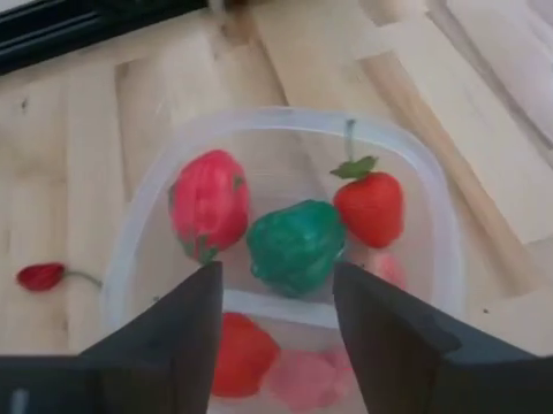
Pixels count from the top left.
(1) Distance from camera to the spot at pixel (157, 45): does it exceed 50 cm? Write 1 for yes and 0 for no.
Solution: 0
(2) Which is closer: the spot at pixel (486, 343), the spot at pixel (269, 47)?
Solution: spot at pixel (486, 343)
(3) Distance from camera to the spot at pixel (207, 115) minus distance to the spot at pixel (538, 163): what is it in cm? Just the number.
Solution: 5.1
(4) depth of the spot at pixel (429, 178)
I need it in cm. Just the number.
Solution: 24.8
(5) From the viewpoint of this shot, is the spot at pixel (168, 277) under 30 cm away? Write 1 for yes and 0 for no.
Solution: 1
(6) How far is it from the spot at pixel (429, 178) over to the spot at pixel (157, 45) in cm? Just the number.
Solution: 26.8
